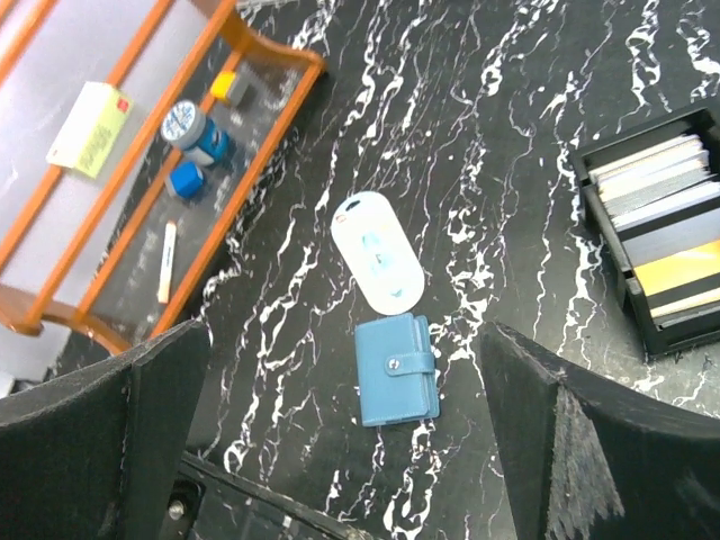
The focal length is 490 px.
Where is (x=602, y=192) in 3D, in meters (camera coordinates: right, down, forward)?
(0.207, -0.066, 0.411)

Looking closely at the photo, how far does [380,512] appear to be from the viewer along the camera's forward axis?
0.466 m

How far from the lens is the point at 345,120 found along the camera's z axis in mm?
659

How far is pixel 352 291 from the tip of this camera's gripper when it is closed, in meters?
0.415

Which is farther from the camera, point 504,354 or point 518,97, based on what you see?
point 518,97

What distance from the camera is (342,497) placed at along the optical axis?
0.487 m

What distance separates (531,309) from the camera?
1.547 feet

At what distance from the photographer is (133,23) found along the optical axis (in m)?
0.788

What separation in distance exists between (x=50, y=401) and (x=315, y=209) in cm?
55.2

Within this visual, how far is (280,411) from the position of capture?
1.806 feet

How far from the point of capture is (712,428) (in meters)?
0.063

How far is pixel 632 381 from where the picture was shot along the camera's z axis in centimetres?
41.4

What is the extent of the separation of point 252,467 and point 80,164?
1.319 feet

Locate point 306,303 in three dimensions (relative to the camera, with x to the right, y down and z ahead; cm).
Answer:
(-6.4, 4.0, 58.6)

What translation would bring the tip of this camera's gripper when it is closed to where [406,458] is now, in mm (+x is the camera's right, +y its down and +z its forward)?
(52, 165, 325)

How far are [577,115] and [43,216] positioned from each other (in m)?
0.666

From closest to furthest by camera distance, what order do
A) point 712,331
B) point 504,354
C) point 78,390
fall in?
point 78,390 < point 504,354 < point 712,331

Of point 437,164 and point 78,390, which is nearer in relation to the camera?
point 78,390

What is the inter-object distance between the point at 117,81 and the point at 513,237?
554 millimetres

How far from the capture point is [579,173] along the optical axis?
419 millimetres

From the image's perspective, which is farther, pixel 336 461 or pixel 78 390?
pixel 336 461

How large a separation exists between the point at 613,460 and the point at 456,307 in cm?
44.0

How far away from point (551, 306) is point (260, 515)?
1.231ft

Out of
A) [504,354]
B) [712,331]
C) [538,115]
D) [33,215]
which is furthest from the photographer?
[33,215]

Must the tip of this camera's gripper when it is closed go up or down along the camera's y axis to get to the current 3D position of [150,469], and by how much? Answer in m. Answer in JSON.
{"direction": "down", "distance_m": 0.025}

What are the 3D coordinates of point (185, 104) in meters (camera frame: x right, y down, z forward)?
(-0.242, -0.230, 0.678)

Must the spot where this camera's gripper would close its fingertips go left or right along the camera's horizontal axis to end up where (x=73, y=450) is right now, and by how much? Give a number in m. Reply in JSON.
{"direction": "left", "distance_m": 0.041}
